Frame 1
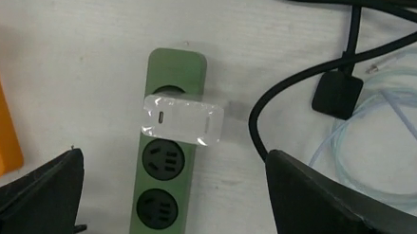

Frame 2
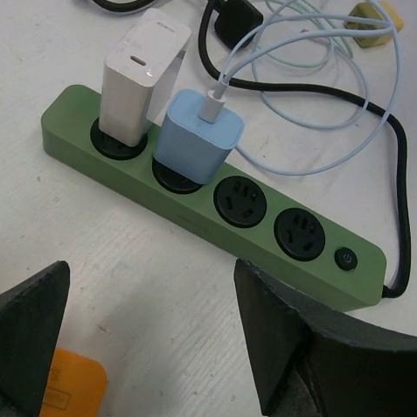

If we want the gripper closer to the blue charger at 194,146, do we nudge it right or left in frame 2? Right
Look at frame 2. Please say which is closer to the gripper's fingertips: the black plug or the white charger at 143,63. The white charger
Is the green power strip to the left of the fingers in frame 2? No
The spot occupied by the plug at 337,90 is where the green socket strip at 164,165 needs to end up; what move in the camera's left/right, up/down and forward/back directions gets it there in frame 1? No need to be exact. Right by 13 cm, up by 6 cm, back by 3 cm
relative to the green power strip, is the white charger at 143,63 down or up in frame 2 Up
